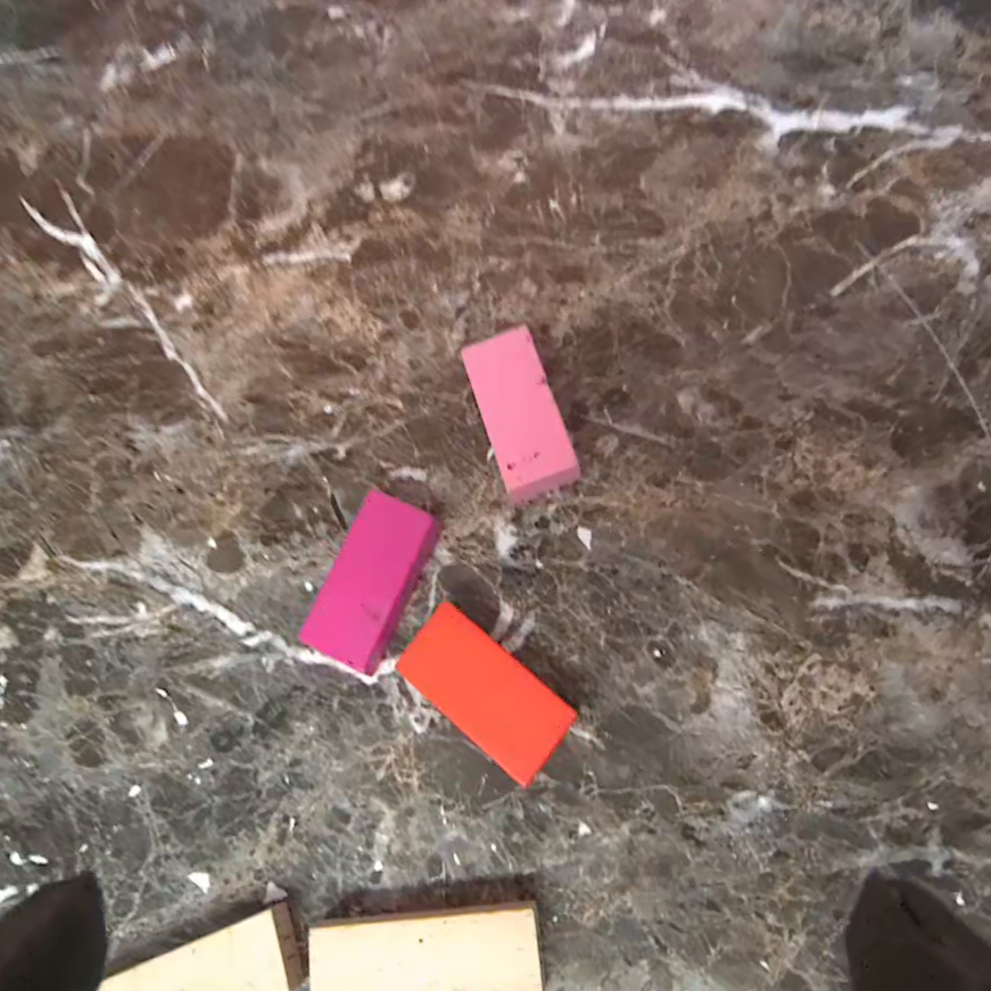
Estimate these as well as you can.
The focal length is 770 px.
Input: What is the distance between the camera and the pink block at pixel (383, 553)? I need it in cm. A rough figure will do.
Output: ~29 centimetres
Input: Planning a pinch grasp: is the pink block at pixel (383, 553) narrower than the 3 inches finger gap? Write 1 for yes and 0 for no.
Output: 1
